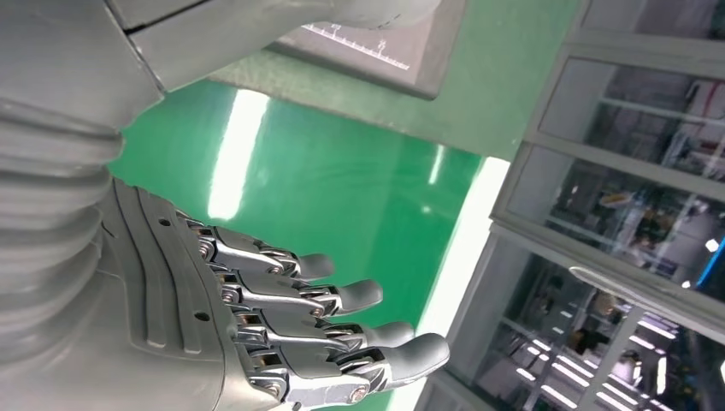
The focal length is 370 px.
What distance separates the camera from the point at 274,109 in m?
0.307
